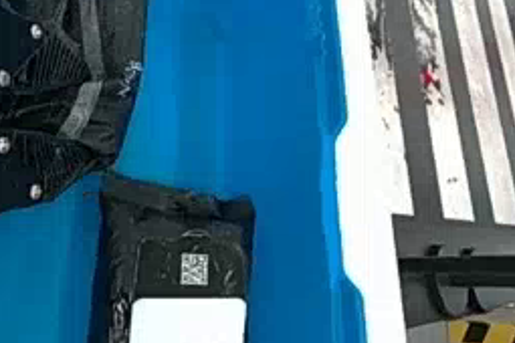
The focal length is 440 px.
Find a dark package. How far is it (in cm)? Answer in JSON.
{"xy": [176, 233], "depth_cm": 20.0}
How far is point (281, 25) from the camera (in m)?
0.273
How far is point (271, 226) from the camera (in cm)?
23.7
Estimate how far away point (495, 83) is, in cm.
298.4
